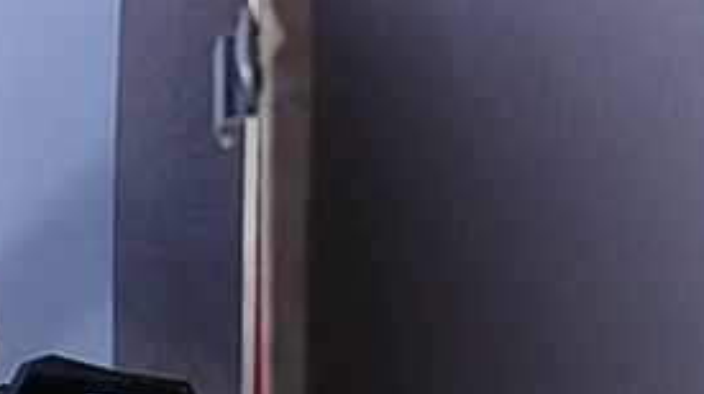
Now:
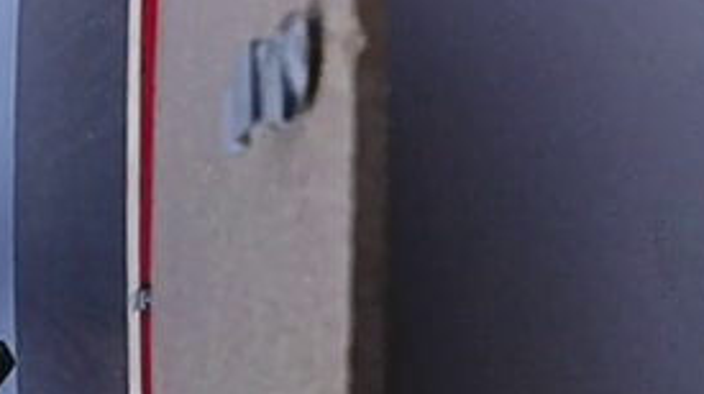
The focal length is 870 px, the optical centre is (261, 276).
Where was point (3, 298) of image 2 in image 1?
[102, 302]
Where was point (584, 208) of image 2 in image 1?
[677, 223]
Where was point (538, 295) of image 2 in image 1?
[634, 301]
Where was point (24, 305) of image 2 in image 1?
[122, 309]
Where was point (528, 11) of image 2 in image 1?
[627, 44]
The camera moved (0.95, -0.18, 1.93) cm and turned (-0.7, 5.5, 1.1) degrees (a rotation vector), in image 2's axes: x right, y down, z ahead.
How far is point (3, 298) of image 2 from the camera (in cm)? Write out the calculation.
Match in image 1: (102, 302)
Lens distortion: too large to triangulate
Depth by eye: about 77.9 cm
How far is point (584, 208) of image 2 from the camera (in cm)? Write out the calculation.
Match in image 1: (677, 223)
Lens distortion: too large to triangulate
Depth by eye: about 15.3 cm
